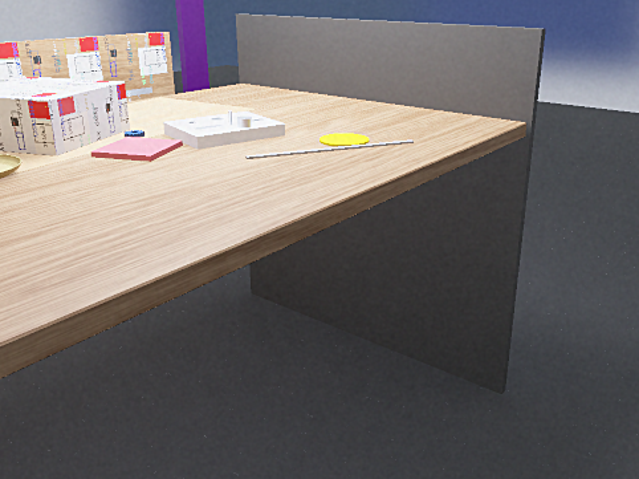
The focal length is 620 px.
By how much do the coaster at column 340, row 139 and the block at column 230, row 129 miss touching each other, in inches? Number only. 2.8
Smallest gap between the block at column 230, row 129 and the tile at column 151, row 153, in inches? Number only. 0.4
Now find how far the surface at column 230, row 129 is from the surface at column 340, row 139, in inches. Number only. 7.4
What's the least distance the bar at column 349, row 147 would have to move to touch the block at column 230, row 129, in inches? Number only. 3.7
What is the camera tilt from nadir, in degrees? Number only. 67
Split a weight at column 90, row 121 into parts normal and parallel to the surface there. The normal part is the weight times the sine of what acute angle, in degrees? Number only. 0
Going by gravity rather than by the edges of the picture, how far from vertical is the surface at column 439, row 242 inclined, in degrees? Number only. 0
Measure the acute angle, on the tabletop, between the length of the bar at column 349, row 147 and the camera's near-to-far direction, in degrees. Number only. 70
